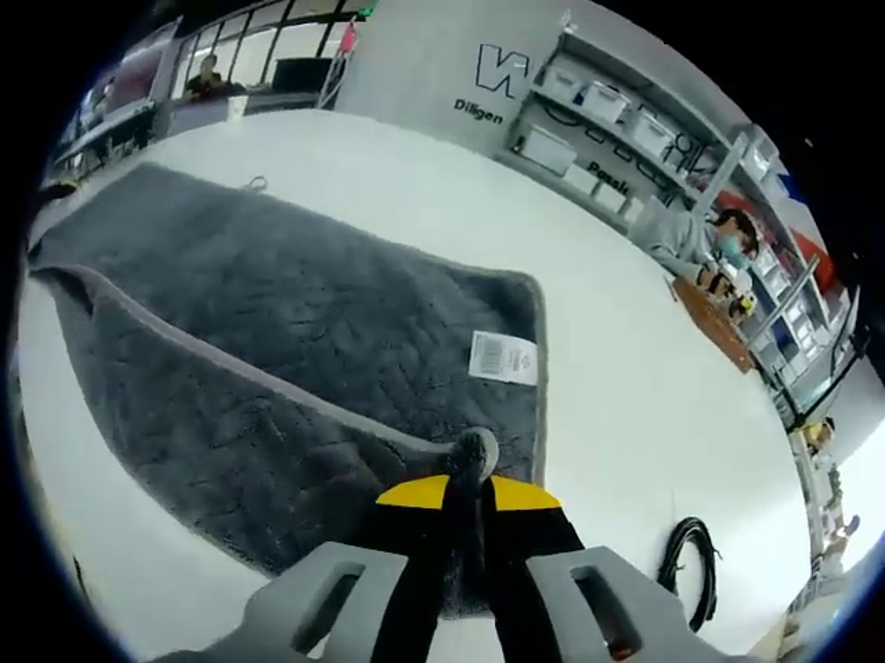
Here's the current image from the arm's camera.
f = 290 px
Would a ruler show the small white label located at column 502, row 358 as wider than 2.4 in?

no

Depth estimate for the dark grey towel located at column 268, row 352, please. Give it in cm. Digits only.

13.5

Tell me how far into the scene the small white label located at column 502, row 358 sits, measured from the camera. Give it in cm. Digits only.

18.8

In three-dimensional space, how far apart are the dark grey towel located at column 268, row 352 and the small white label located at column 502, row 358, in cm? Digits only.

14.2

